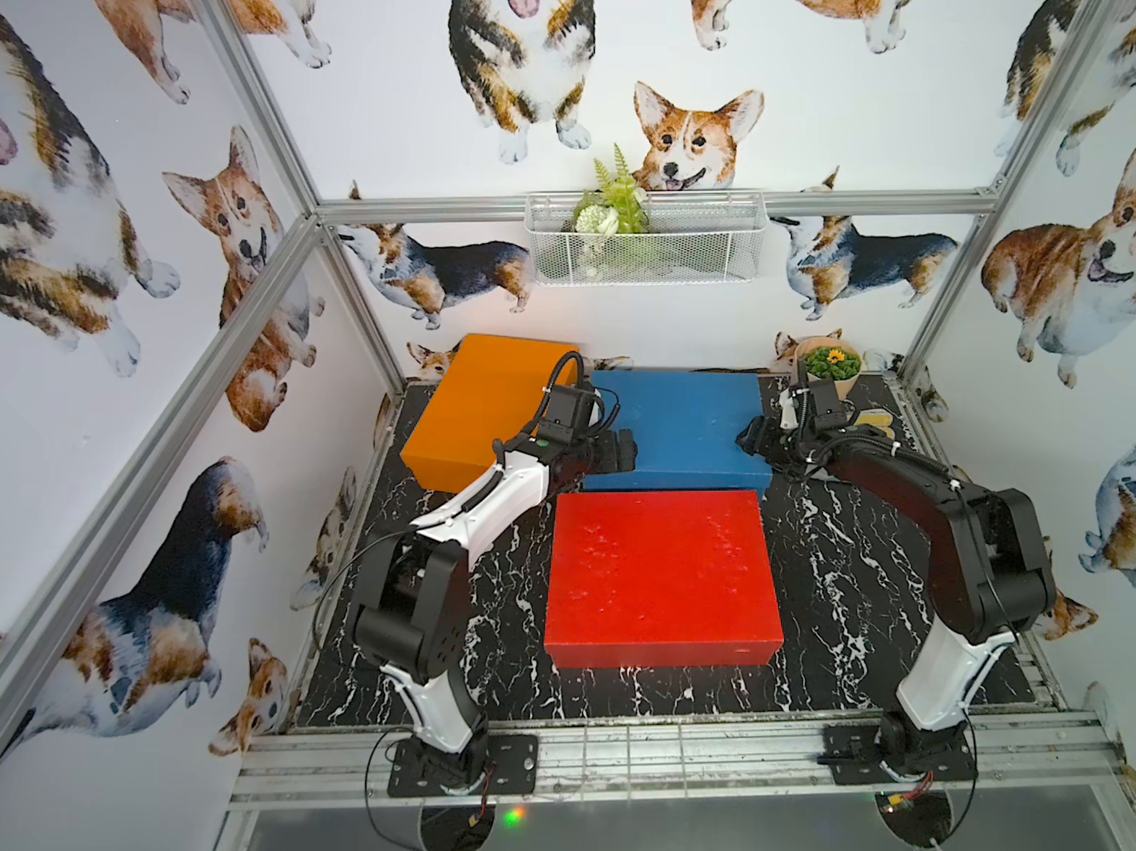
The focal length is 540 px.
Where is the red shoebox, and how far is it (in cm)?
(690, 578), 79.2 cm
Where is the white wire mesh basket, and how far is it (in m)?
(576, 238), 0.855 m
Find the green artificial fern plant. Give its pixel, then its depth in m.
(615, 208), 0.840 m
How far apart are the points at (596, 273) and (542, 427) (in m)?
0.33
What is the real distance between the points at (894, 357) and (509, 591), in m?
0.99
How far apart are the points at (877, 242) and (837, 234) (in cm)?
8.2
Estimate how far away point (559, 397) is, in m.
0.72
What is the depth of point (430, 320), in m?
1.16
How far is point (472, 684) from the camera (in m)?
0.82
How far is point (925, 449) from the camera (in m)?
1.13
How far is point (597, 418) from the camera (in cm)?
77.7
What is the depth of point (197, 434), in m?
0.65
